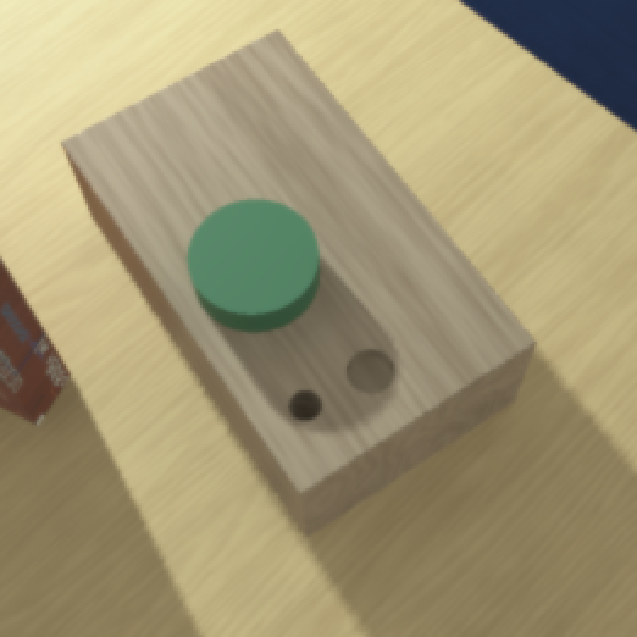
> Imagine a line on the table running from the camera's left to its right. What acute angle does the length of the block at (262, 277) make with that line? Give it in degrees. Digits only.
57
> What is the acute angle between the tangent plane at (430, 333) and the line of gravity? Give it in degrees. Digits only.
90
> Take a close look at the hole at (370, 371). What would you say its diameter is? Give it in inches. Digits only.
0.6
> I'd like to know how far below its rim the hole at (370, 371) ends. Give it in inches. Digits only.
0.2
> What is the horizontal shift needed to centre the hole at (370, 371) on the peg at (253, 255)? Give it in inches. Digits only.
2.0
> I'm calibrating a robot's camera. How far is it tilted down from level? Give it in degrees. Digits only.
64
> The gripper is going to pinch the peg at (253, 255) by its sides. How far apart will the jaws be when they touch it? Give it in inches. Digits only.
1.6
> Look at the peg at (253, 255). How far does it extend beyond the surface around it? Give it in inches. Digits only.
0.5
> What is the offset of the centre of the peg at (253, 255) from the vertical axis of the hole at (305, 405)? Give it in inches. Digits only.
1.9
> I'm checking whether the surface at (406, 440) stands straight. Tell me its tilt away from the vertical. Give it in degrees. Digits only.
1
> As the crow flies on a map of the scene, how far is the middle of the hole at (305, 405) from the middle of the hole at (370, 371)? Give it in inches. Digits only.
0.9
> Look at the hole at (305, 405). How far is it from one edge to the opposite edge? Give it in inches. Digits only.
0.4
